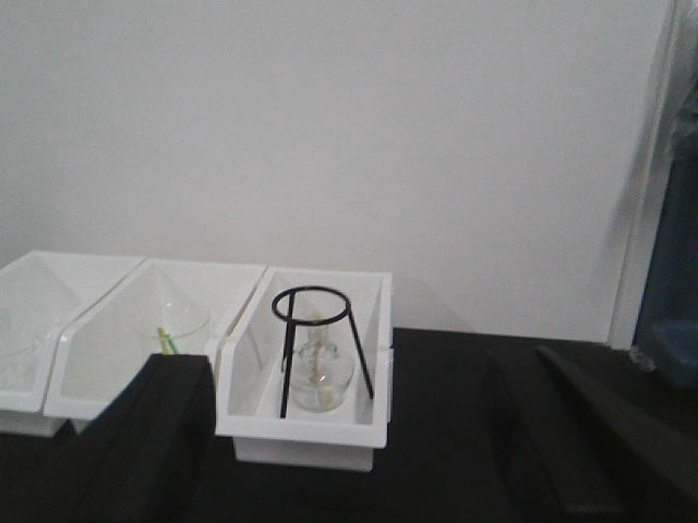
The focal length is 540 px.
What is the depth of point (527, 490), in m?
0.087
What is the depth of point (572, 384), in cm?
9.1
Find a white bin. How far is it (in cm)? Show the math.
Location: (338, 438)
Opposite edges: (221, 363), (391, 373)
Apparent size = √((391 - 221)² + (373 - 363)²) = 170 px
Actual size ≈ 15.5 cm
Distance from the camera = focal length × actual size / apparent size = 540 × 15.5 / 170 = 49.2 cm
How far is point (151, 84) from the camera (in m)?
0.672
